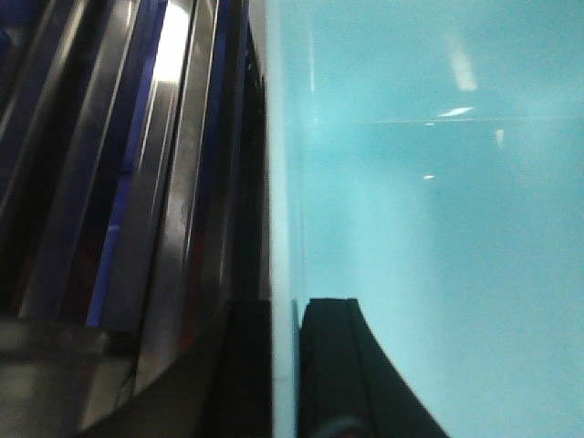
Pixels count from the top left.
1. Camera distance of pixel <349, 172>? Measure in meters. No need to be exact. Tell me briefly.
Pixel <349, 172> sits about 0.23 meters away.
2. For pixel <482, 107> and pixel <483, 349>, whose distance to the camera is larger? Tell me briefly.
It would be pixel <482, 107>.
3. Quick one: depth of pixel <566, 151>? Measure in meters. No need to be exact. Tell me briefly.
It's 0.22 meters away.
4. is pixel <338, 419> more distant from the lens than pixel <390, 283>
No.
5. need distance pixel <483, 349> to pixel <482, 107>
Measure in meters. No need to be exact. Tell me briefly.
~0.12 meters
